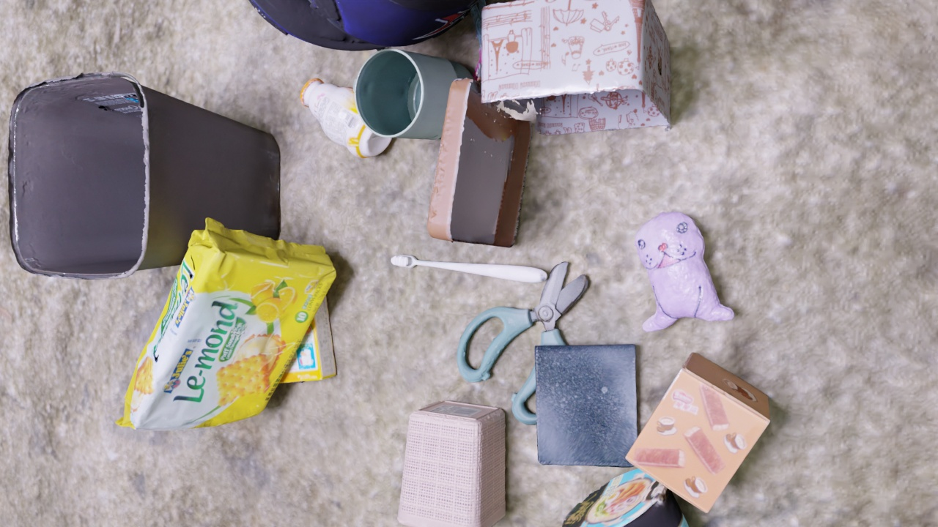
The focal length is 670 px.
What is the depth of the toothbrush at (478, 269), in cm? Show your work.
Edges: (390, 259), (547, 276)
Real size across the view ~ 16.5 cm
Size in the image = sqrt((547 - 390)**2 + (276 - 259)**2) = 158 px
Distance from the camera = focal length * real size / size in the image = 670 * 16.5 / 158 = 70.0 cm
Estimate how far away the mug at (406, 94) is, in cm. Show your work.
Edges: (357, 77), (472, 77)
Real size across the view ~ 11.6 cm
Size in the image = 472 - 357 = 115 px
Distance from the camera = focal length * real size / size in the image = 670 * 11.6 / 115 = 67.6 cm
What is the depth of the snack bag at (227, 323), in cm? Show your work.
Edges: (263, 236), (179, 429)
Real size across the view ~ 22.4 cm
Size in the image = sqrt((263 - 179)**2 + (429 - 236)**2) = 210 px
Distance from the camera = focal length * real size / size in the image = 670 * 22.4 / 210 = 71.5 cm
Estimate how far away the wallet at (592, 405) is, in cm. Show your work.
Edges: (586, 345), (586, 466)
Real size across the view ~ 11.6 cm
Size in the image = 466 - 345 = 121 px
Distance from the camera = focal length * real size / size in the image = 670 * 11.6 / 121 = 64.2 cm
